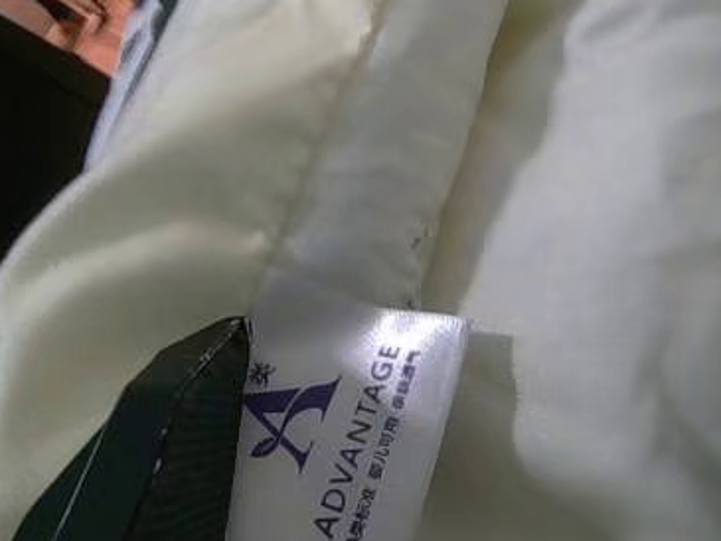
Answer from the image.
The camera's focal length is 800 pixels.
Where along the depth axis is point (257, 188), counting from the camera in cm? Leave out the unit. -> 12.3
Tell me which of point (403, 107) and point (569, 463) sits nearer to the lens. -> point (569, 463)
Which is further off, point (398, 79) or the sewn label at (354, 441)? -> point (398, 79)
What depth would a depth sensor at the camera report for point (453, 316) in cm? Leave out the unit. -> 11.8
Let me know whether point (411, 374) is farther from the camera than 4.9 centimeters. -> Yes.
